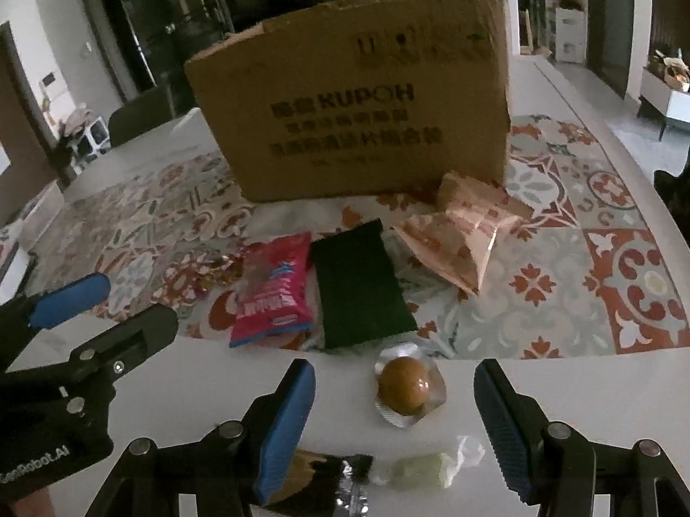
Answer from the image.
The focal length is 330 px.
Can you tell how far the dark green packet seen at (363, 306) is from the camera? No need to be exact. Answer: 19 centimeters
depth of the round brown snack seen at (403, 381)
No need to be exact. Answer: 15 centimeters
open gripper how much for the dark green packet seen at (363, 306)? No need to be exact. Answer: 5 centimeters
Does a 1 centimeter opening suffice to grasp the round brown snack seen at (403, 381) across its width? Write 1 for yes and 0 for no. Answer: 0
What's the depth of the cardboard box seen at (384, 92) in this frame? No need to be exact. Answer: 19 centimeters
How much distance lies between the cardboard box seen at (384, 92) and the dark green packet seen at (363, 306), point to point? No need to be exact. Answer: 13 centimeters
